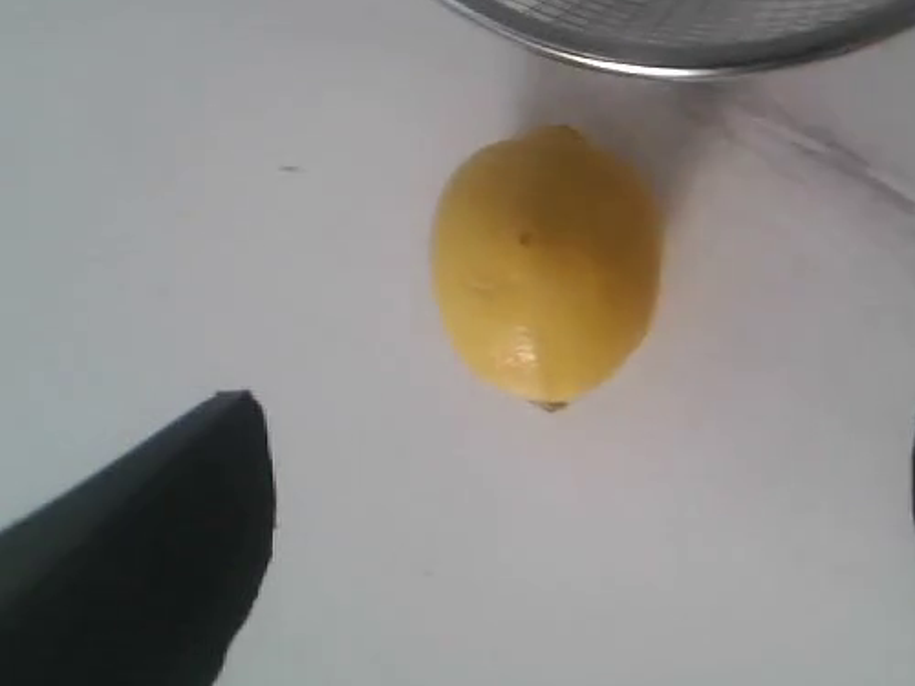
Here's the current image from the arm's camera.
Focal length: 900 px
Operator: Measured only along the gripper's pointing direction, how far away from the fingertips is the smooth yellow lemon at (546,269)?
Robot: Looks like 0.080 meters.
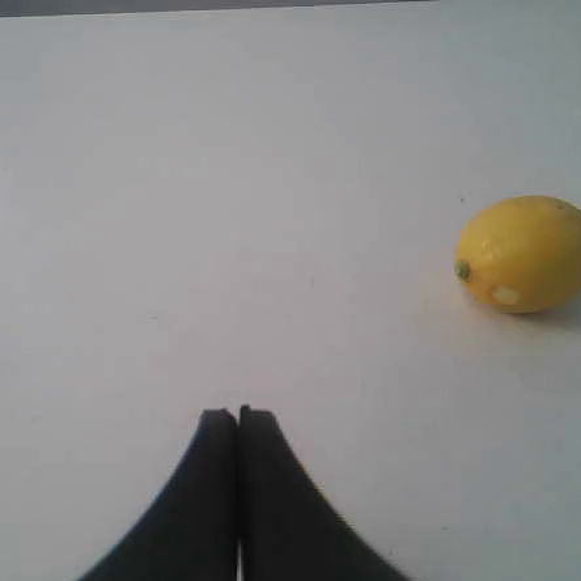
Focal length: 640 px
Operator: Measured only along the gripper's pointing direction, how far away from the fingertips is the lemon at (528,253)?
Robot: Looks like 0.172 meters.
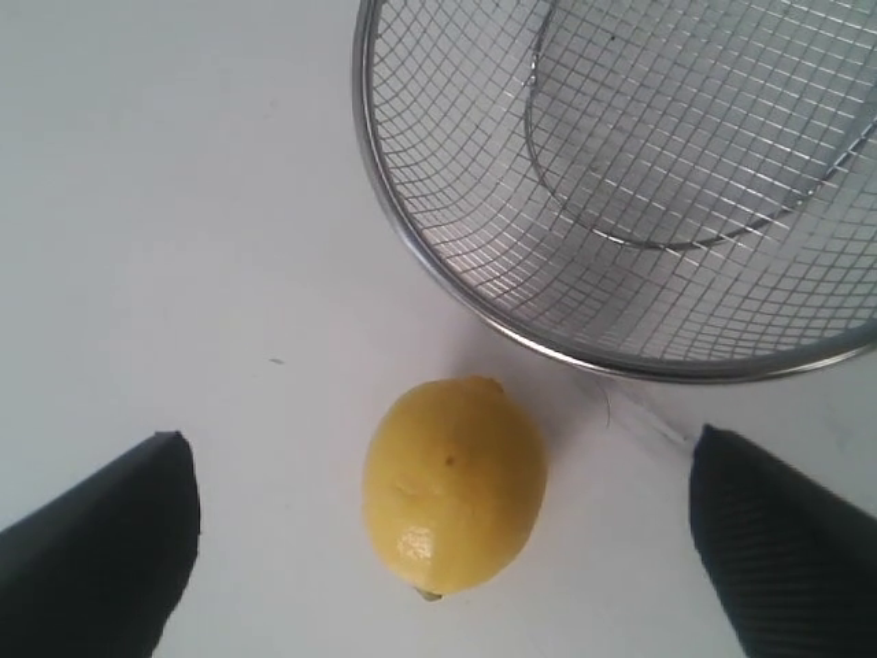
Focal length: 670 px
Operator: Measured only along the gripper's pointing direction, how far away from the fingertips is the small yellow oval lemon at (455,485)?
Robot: Looks like 0.060 meters.
